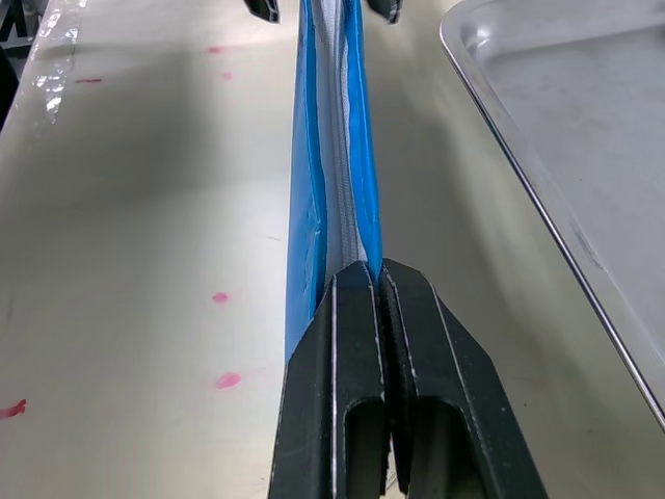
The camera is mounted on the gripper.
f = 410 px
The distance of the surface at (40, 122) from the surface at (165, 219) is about 116 millimeters.
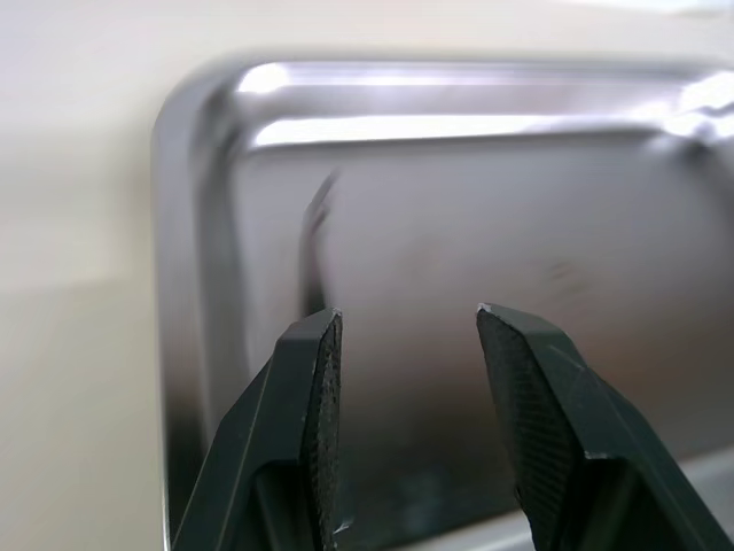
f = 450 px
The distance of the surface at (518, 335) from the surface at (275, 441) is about 43 millimeters.
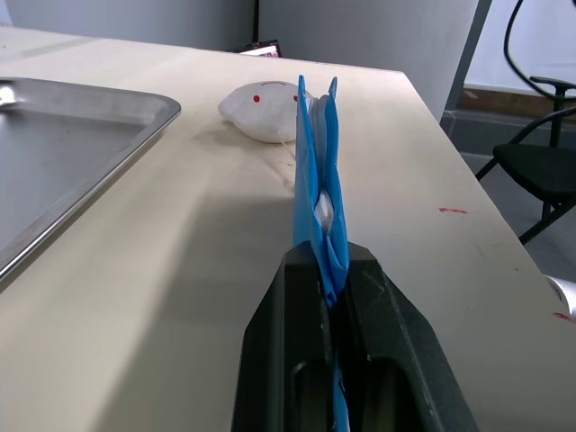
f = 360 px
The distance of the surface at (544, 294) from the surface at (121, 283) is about 216 millimeters.
